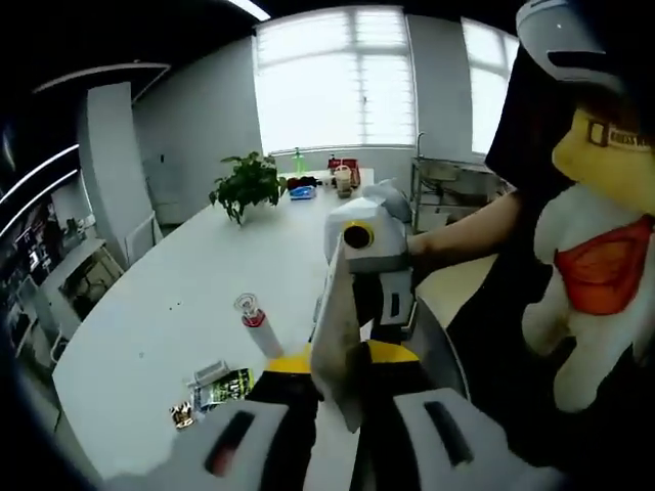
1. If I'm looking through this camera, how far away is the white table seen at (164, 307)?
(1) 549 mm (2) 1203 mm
1
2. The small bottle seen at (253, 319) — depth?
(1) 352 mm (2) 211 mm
1
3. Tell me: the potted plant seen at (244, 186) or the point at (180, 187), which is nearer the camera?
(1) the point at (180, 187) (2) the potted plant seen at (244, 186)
2
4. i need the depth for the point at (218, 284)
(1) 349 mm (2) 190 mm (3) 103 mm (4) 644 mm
4
